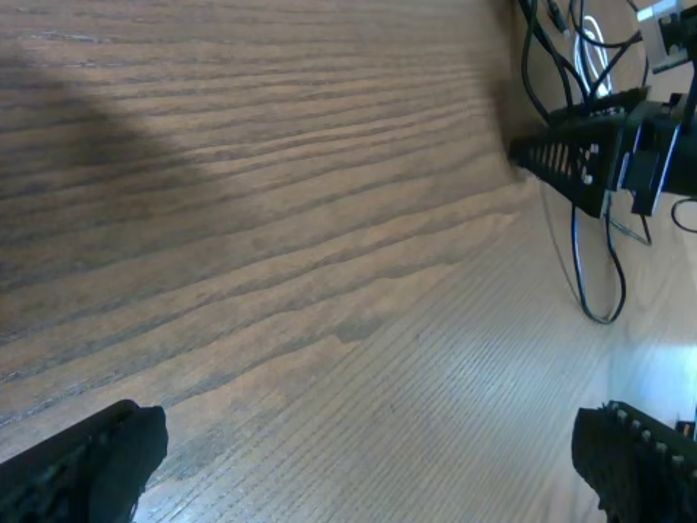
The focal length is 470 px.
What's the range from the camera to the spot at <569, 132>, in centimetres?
30.2 cm.
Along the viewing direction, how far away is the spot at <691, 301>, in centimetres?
80.8 cm.
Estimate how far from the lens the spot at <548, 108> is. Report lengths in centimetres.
42.4 cm.
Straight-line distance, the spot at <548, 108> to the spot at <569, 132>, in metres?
0.140 m.
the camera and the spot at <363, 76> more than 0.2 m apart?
Yes.
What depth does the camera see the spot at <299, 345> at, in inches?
7.3 in.
